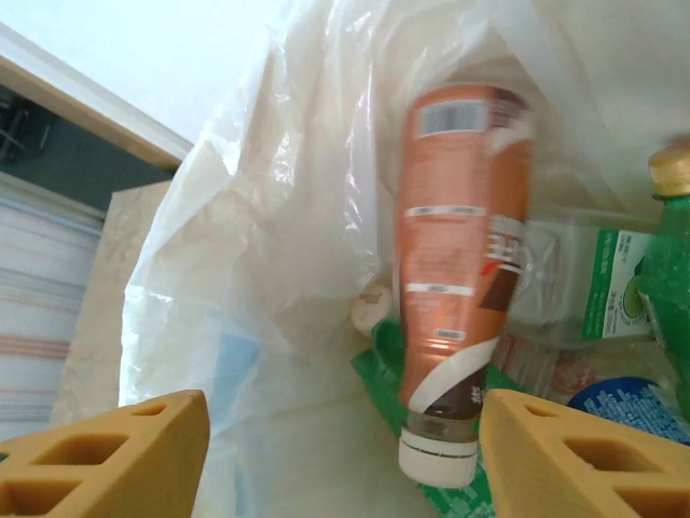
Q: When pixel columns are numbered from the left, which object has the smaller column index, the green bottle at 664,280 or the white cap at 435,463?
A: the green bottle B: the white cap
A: B
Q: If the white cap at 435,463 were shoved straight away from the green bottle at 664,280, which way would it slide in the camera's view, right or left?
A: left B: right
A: A
